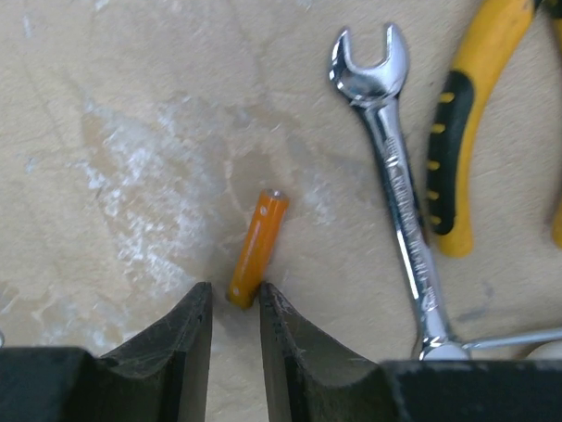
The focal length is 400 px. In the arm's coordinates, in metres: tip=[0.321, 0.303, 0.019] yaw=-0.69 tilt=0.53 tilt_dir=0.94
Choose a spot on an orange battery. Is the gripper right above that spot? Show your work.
Orange battery: at (272, 201)
Where the gripper would land: (235, 294)
Gap right in the picture ~ 0.013 m
Gap up in the picture ~ 0.036 m
Picture right, in the arm's axes = (cos(yaw), sin(yaw)) = (cos(-0.69), sin(-0.69)) = (0.771, -0.637)
Picture up, in the arm's axes = (-sin(yaw), cos(yaw)) = (0.637, 0.771)
Move = gap right * picture right + gap up * picture up = 0.013 * (0.771, -0.637) + 0.036 * (0.637, 0.771) = (0.033, 0.019) m
Goal = tip + move = (0.321, 0.303) + (0.033, 0.019) = (0.354, 0.322) m
Length of the move = sqrt(0.033**2 + 0.019**2) = 0.038 m
Lined up (within 0.02 m)? 0.038 >= 0.02, so no
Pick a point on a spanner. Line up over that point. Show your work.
Spanner: at (368, 85)
Where the gripper would land: (235, 294)
Gap right in the picture ~ 0.042 m
Gap up in the picture ~ 0.073 m
Picture right, in the arm's axes = (cos(yaw), sin(yaw)) = (cos(-0.69), sin(-0.69)) = (0.771, -0.637)
Picture up, in the arm's axes = (-sin(yaw), cos(yaw)) = (0.637, 0.771)
Move = gap right * picture right + gap up * picture up = 0.042 * (0.771, -0.637) + 0.073 * (0.637, 0.771) = (0.079, 0.030) m
Goal = tip + move = (0.321, 0.303) + (0.079, 0.030) = (0.400, 0.333) m
Length of the move = sqrt(0.079**2 + 0.030**2) = 0.085 m
Lined up before moving (within 0.02 m)? 0.085 >= 0.02, so no
